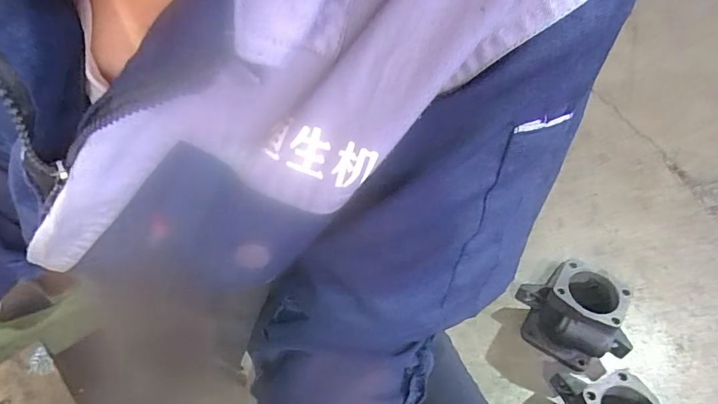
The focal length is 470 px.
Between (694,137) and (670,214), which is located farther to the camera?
(694,137)

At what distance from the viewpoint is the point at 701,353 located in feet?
2.510

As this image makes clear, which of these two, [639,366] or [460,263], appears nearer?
[460,263]

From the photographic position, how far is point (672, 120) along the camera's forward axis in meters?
1.213

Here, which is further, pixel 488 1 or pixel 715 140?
pixel 715 140

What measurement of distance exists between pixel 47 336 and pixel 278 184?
563 mm

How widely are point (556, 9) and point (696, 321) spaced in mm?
879

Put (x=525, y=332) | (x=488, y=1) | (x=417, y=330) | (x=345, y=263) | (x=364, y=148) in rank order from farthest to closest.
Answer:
(x=525, y=332)
(x=417, y=330)
(x=345, y=263)
(x=364, y=148)
(x=488, y=1)

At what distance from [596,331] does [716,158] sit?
78.1 centimetres

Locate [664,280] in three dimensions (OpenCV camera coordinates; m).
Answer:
(0.551, 0.142, 0.842)

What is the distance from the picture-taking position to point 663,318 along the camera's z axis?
799 millimetres

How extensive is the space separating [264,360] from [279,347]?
2.3 cm

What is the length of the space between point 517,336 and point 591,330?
0.447ft

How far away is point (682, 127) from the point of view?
3.899 ft

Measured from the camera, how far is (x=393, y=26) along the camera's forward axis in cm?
15.0

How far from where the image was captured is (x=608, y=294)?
68.1 centimetres

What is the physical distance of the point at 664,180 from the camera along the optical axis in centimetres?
103.9

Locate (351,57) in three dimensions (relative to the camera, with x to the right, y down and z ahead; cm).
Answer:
(-0.3, -5.0, 16.1)

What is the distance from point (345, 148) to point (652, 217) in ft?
3.251

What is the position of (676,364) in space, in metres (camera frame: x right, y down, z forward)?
(0.512, 0.261, 0.753)

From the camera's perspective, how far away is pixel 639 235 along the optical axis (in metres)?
0.904

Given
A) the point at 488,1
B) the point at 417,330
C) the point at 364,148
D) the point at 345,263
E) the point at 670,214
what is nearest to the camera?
the point at 488,1

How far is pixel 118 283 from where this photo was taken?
64.3cm
